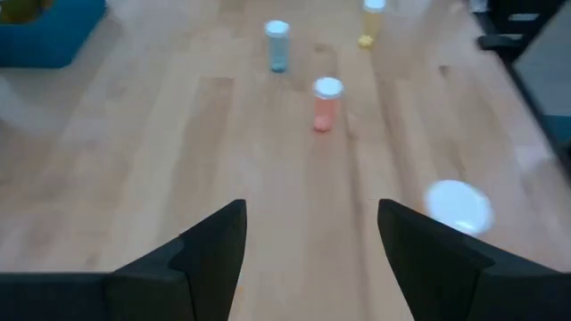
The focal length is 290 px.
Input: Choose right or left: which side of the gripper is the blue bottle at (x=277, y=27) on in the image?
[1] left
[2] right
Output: [1] left
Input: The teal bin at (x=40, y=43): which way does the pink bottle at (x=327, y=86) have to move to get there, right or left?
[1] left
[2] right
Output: [1] left
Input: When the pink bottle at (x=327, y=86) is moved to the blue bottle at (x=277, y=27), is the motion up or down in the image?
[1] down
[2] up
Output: [2] up
